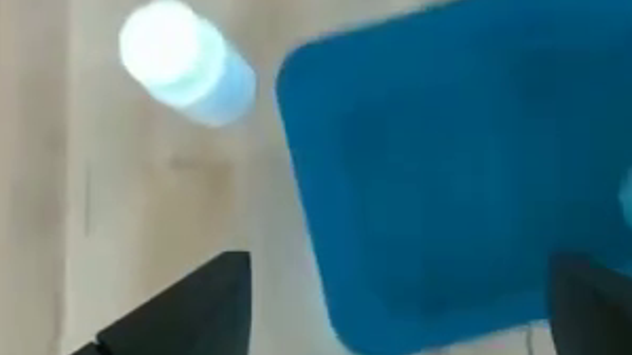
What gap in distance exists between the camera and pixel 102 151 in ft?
1.180

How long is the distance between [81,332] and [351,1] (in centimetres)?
21.3

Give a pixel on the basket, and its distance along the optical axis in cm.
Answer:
(499,197), 31.3 cm

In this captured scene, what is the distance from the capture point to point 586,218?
30.3 centimetres

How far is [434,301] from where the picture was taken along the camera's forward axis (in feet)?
1.021

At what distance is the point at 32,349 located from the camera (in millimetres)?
350

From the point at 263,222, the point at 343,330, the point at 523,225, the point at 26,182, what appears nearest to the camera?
the point at 343,330

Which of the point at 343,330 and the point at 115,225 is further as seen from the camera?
the point at 115,225

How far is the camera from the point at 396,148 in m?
0.327

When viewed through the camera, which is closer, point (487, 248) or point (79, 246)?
point (487, 248)

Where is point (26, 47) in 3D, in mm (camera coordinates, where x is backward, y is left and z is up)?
(-379, 156, 70)

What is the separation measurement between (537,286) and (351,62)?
0.423ft

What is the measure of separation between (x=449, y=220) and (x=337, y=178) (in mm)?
56

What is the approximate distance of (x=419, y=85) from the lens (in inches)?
12.94

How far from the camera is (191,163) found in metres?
0.348

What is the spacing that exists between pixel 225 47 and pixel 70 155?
0.378 feet

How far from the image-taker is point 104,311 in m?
0.346

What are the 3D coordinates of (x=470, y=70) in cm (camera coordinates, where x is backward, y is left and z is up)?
(-32.5, -7.4, 5.1)
